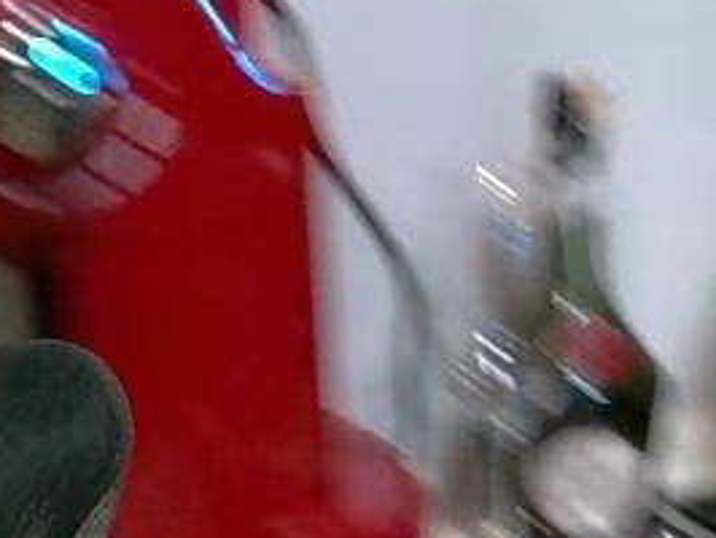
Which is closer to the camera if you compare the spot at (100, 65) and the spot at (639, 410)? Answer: The spot at (100, 65).
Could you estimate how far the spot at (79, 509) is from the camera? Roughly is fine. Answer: Around 3 in.
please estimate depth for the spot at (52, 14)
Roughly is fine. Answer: Around 14 in.
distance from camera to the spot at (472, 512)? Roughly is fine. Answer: Around 20 in.
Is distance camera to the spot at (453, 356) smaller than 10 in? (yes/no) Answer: No.
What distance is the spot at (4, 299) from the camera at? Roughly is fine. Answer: Around 14 in.
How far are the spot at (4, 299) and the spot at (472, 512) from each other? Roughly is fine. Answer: Around 10 in.
